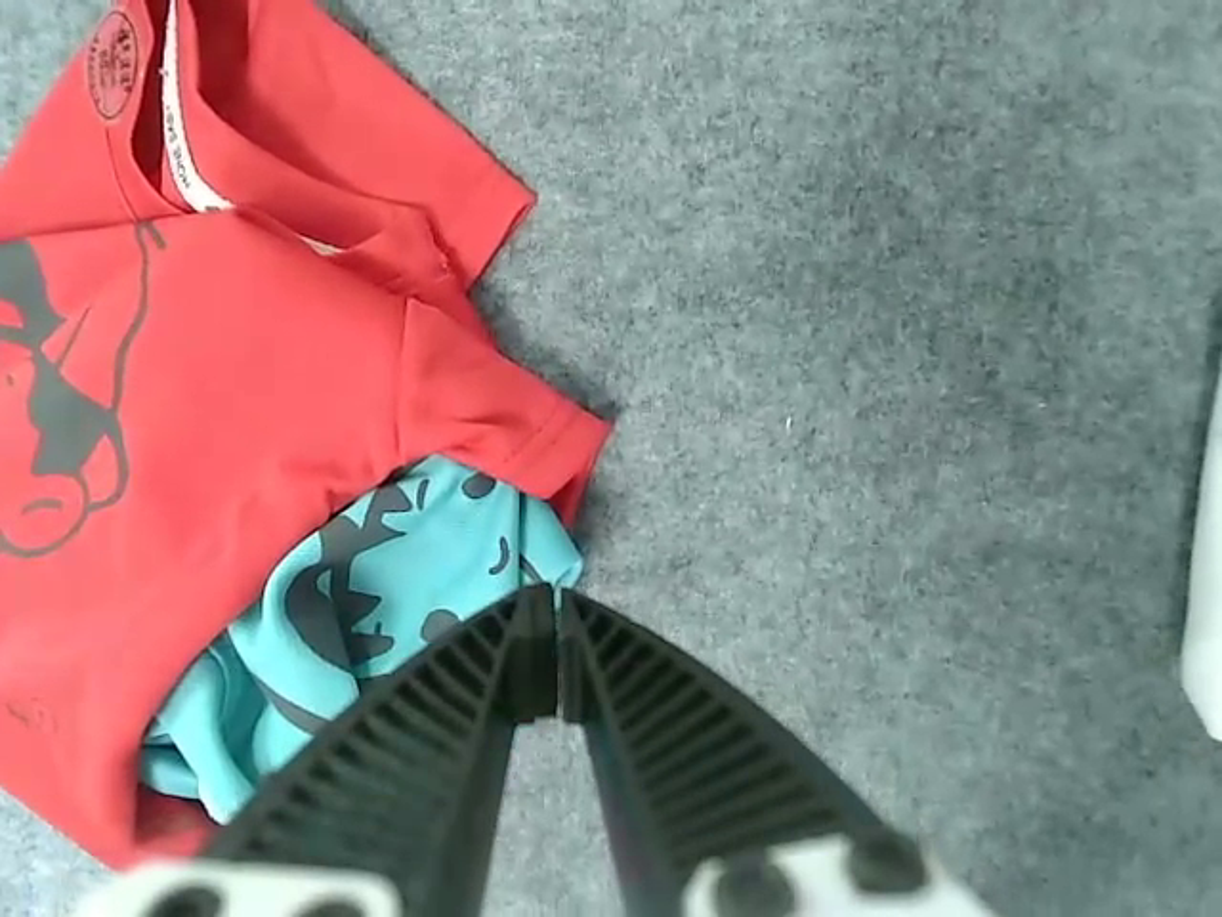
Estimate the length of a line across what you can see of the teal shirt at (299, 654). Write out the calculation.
Real span ≈ 12.1 cm
Endpoints: (142, 763), (531, 496)
Span in pixels = √((531 − 142)² + (763 − 496)²) = 472 px
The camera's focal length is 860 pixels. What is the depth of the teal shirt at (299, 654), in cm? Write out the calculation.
Distance = focal length × real span ÷ span in pixels = 860 × 12.1 ÷ 472 = 22.0 cm
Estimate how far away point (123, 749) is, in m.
0.215
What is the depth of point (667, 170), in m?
0.259
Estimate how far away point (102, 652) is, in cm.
22.2
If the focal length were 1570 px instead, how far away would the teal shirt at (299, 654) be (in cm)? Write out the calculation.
Distance = focal length × real span ÷ span in pixels = 1570 × 12.1 ÷ 472 = 40.2 cm
